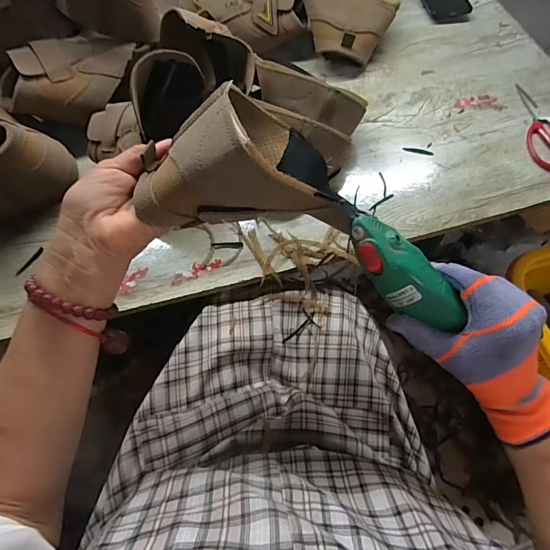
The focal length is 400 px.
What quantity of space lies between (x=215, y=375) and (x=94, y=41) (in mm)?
527

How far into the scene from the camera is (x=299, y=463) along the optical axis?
0.346 metres

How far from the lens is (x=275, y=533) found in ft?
0.779

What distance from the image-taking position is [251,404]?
0.484 m

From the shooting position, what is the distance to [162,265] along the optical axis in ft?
1.798

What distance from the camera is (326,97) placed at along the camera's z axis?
1.725ft

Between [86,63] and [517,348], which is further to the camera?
[86,63]

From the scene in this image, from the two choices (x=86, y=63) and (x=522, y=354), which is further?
(x=86, y=63)

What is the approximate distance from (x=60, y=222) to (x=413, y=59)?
695 mm

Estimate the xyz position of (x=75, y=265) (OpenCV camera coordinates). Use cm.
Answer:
(-14.3, -0.8, 29.6)

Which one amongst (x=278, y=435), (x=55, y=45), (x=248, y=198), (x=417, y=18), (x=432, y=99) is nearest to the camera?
(x=248, y=198)

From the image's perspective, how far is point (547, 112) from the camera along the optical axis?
638 mm

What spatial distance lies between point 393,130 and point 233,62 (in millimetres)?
292

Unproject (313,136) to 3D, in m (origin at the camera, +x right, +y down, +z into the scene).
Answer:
(0.053, -0.190, 0.532)

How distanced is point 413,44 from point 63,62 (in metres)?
0.619

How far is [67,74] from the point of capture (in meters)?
0.576

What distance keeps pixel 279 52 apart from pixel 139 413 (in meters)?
0.699

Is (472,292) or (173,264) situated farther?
(173,264)

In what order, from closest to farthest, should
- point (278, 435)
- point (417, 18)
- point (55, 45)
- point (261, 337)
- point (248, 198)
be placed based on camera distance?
1. point (248, 198)
2. point (278, 435)
3. point (261, 337)
4. point (55, 45)
5. point (417, 18)

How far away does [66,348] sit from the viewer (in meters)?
0.298

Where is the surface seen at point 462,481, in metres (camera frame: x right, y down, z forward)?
(0.417, 0.456, 0.907)

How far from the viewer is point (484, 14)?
0.766 m

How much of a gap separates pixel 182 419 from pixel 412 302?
29.3 cm
